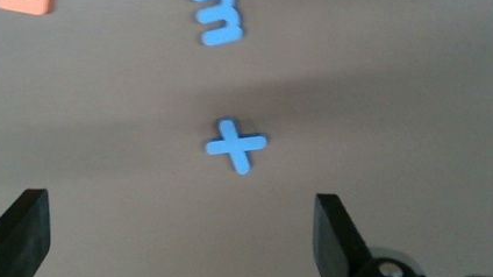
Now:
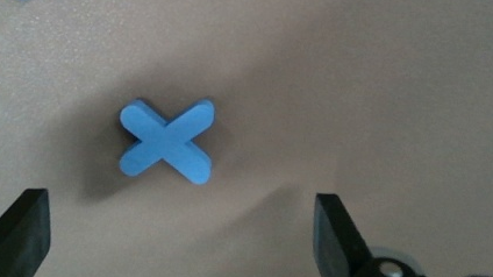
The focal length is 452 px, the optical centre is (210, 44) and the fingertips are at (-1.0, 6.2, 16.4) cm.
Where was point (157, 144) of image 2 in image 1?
[230, 145]
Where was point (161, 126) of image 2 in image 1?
[237, 137]
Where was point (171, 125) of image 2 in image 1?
[241, 138]
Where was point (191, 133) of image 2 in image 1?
[249, 148]
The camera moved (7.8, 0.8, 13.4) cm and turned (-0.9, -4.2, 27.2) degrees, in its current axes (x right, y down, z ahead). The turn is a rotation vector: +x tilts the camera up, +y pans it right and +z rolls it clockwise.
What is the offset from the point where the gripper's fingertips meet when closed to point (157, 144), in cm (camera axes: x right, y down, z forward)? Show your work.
Match in image 1: (230, 145)
Lens distortion: small
Corrected for the turn = (230, 145) rotated by (0.9, 4.2, -27.2) degrees = (305, 111)
Disparity in x = 305 - 157 = 148 px
Pixels from centre = 305 - 210 = 95 px
Depth = (focal length * move right - pixels from centre * move ahead) / disparity = (452 * 7.8 - 95 * 13.4) / 148 = (3525.6 - 1273) / 148 = 2252.6 / 148 = 15.2 cm
Right of the camera = (x - centre x) * depth / focal length = (157 - 210) * 15.2 / 452 = -1.8 cm
Down from the camera = (y - centre y) * depth / focal length = (144 - 44) * 15.2 / 452 = 3.4 cm
Offset = (right, down, depth) - fingertips = (-1.8, 3.4, 15.2) - (-1.0, 6.2, 16.4) = (-0.8, -2.8, -1.2) cm
Between the fingers? no
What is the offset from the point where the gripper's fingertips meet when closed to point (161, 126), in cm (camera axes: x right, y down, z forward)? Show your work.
Match in image 1: (237, 137)
Lens distortion: small
Corrected for the turn = (237, 137) rotated by (0.9, 4.2, -27.2) degrees = (307, 100)
Disparity in x = 307 - 161 = 146 px
Pixels from centre = 307 - 210 = 97 px
Depth = (focal length * move right - pixels from centre * move ahead) / disparity = (452 * 7.8 - 97 * 13.4) / 146 = (3525.6 - 1299.8) / 146 = 2225.8 / 146 = 15.2 cm
Right of the camera = (x - centre x) * depth / focal length = (161 - 210) * 15.2 / 452 = -1.6 cm
Down from the camera = (y - centre y) * depth / focal length = (126 - 44) * 15.2 / 452 = 2.8 cm
Offset = (right, down, depth) - fingertips = (-1.6, 2.8, 15.2) - (-1.0, 6.2, 16.4) = (-0.6, -3.4, -1.2) cm
Between the fingers? no
